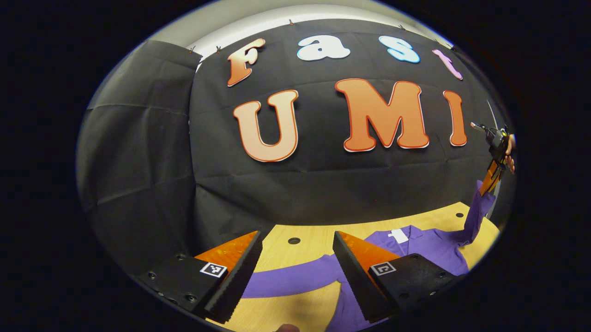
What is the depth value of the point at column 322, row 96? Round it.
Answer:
Around 50 centimetres.
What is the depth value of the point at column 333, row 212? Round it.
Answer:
Around 65 centimetres.
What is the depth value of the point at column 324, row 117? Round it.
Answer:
Around 52 centimetres.
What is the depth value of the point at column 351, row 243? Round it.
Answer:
Around 12 centimetres.
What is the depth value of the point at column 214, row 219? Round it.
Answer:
Around 74 centimetres.
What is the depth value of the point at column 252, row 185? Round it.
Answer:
Around 70 centimetres.
